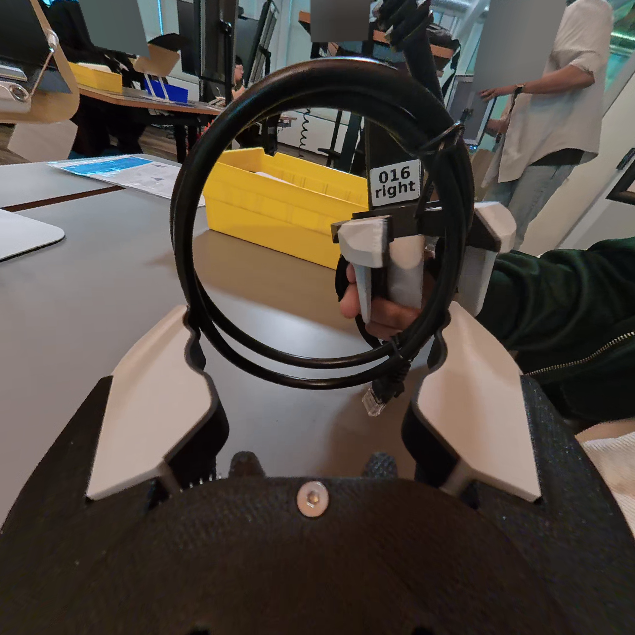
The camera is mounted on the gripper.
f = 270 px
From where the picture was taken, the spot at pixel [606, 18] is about 1262 mm away.
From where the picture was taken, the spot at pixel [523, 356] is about 335 mm away.
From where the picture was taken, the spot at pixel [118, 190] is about 470 mm away.
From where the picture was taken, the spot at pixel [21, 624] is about 40 mm away.
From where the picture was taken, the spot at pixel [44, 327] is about 217 mm away.
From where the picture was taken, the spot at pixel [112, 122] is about 2053 mm away.
